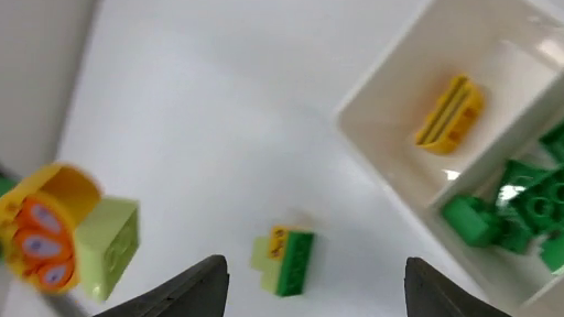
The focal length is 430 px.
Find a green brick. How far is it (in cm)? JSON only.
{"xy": [107, 234], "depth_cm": 21.0}
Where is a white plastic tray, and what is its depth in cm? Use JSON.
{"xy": [484, 28], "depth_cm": 31.6}
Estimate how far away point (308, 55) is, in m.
0.45
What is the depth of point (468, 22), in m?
0.30
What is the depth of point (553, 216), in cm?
27.6
